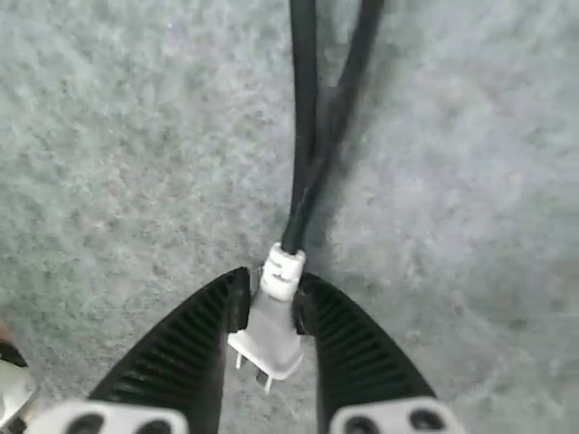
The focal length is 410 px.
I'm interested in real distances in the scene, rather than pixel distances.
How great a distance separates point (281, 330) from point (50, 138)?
8.6cm

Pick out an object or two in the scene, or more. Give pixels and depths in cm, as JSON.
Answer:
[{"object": "white two-prong plug", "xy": [269, 342], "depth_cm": 11.9}]

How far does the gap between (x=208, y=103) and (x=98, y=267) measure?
0.073 meters

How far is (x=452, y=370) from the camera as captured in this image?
131 mm

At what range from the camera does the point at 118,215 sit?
0.126m

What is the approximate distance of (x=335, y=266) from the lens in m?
0.120

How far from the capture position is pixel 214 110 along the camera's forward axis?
0.103 meters

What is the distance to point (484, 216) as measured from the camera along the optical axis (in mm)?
104

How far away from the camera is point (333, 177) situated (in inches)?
4.18

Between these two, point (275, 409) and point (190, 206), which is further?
point (275, 409)

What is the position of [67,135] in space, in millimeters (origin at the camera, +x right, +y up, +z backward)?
(-65, 23, -115)

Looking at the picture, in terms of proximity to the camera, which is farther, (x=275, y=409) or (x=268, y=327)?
(x=275, y=409)

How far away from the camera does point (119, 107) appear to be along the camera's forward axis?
10.8 centimetres

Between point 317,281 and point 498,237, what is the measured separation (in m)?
0.049

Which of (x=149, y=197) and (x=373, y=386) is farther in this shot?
(x=149, y=197)

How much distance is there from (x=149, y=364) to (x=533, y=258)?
0.319ft

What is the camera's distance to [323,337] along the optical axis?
0.099 meters

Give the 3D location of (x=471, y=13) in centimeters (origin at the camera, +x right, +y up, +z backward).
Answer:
(3.5, 4.1, -8.2)
